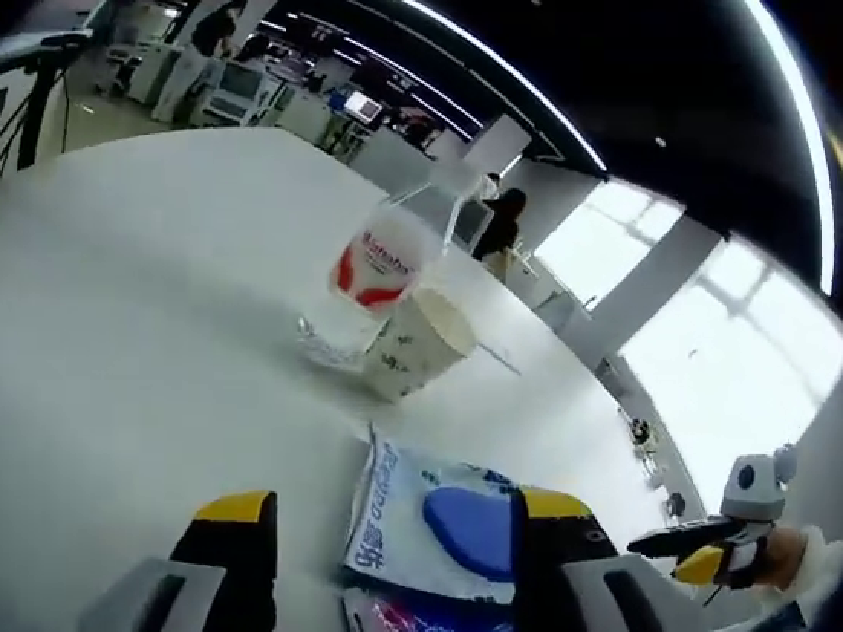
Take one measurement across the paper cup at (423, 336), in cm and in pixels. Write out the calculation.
Physical size ≈ 9.4 cm
Edge pixels: (366, 380), (458, 311)
Size in pixels = √((458 - 366)² + (380 - 311)²) = 115 px
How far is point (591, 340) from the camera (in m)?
1.487
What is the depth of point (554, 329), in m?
1.417
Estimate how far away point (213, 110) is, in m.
1.772
